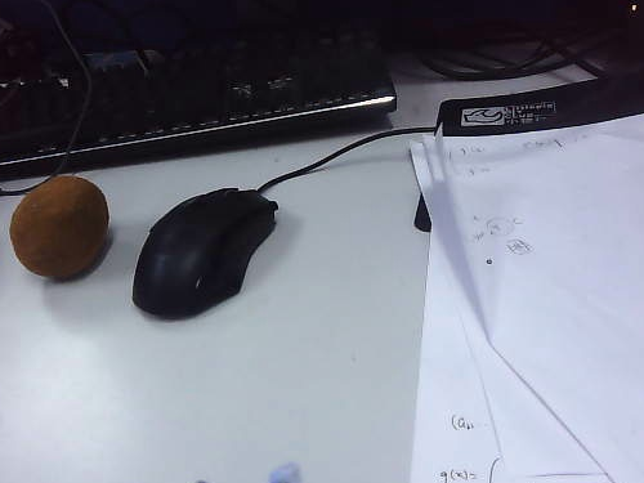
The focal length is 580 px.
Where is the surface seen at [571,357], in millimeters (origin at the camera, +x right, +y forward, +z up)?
(117, 280, -55)

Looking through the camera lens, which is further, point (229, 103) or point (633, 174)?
point (229, 103)

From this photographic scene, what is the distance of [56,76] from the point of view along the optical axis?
24.04 inches

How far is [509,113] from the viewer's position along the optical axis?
0.489 m

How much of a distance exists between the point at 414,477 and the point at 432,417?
3.1 cm

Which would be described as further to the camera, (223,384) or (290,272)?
(290,272)

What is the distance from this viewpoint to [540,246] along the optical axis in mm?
350

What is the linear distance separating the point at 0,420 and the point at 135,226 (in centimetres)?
17.3

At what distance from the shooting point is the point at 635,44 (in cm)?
54.6

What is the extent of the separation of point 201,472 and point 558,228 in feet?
0.820

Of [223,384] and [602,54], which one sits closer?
[223,384]

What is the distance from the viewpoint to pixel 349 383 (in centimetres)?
28.1

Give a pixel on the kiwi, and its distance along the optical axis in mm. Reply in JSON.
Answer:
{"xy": [59, 226], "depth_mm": 349}

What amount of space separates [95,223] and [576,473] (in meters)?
0.301

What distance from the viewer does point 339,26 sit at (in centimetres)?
57.6

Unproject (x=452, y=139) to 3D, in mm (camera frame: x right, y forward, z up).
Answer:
(103, 471, 80)

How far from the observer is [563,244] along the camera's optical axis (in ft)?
1.146

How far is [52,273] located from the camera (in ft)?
1.187
